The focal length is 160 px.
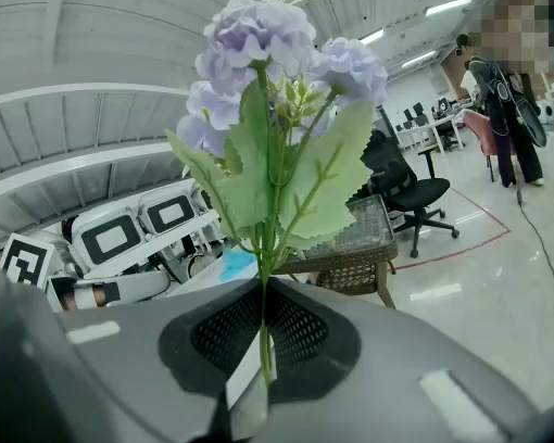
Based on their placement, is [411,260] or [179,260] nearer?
[411,260]

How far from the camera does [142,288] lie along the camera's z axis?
14.7 centimetres

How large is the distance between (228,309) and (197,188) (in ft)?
3.71

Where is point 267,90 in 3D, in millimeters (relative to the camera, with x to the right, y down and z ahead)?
(-5, -75, 78)

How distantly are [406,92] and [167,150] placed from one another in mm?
6174

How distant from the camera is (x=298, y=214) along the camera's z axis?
9.9cm

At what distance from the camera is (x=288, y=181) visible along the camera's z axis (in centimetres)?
9.5

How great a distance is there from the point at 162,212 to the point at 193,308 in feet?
2.97

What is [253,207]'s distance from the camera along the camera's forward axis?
3.82 inches

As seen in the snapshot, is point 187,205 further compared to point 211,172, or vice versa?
point 187,205

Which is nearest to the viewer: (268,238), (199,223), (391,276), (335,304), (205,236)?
(335,304)

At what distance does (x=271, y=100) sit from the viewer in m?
0.08

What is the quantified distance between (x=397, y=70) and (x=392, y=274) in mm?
5556

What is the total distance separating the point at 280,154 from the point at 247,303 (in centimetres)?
9.0

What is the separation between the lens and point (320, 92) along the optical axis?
0.268 ft

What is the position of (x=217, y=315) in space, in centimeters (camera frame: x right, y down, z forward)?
(-2.7, 4.5, 7.1)

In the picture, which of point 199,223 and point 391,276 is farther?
point 391,276

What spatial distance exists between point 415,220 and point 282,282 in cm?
174.5

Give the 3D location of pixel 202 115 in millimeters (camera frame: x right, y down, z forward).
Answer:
(-49, -68, 88)

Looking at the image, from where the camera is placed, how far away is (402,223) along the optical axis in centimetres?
151.4

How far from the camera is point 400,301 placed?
0.95 metres

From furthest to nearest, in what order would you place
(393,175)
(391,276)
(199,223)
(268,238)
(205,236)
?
(205,236) → (393,175) → (391,276) → (199,223) → (268,238)

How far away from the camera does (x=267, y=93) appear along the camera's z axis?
78mm
